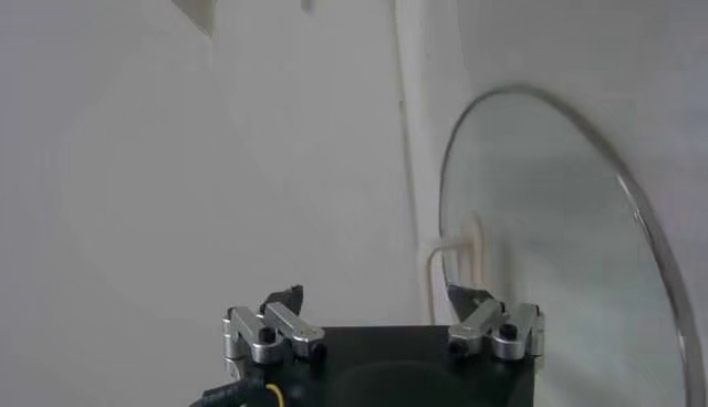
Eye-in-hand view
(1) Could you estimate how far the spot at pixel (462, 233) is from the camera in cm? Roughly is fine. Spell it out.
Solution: Thirty-six centimetres
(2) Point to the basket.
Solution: Not visible
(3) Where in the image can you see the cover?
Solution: (552, 222)
